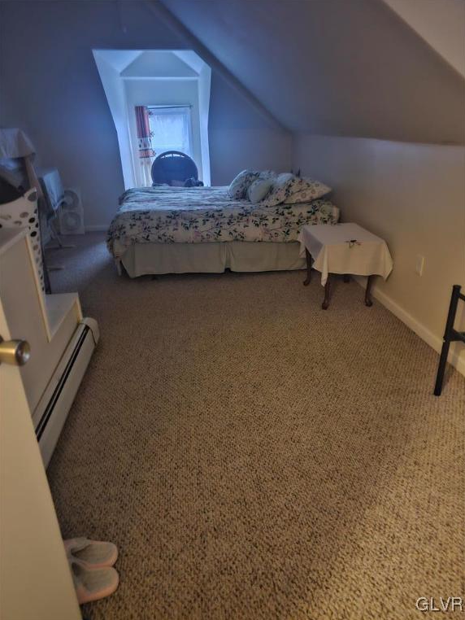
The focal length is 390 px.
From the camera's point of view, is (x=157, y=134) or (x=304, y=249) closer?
(x=304, y=249)

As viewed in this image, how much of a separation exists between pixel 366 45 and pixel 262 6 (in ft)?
2.39

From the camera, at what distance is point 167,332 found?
2491 millimetres

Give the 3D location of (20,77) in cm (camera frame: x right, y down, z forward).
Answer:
(-225, -246, 409)

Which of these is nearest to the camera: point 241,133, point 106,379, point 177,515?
point 177,515

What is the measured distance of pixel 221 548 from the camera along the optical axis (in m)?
1.20

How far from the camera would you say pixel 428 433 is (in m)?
1.62

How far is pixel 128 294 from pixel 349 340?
173 cm

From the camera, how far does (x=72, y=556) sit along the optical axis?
3.79 ft

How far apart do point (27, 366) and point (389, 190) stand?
2.38 metres

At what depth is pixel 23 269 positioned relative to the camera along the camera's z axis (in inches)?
60.0

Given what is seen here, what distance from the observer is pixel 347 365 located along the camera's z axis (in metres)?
2.09

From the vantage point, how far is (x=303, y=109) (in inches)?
136

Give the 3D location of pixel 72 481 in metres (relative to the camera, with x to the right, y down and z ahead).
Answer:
(-0.60, 0.64, 1.45)

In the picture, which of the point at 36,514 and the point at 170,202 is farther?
the point at 170,202

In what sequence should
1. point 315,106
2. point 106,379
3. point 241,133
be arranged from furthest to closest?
point 241,133 → point 315,106 → point 106,379

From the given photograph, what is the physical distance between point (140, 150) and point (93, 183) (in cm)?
92

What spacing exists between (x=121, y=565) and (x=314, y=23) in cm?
241

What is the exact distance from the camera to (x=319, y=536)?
4.01ft

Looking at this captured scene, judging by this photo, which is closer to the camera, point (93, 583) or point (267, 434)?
point (93, 583)

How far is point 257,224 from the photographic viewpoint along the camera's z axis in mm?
3210

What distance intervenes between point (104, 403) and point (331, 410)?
3.52 feet

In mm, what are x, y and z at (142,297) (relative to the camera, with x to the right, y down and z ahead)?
(-703, -99, 3021)
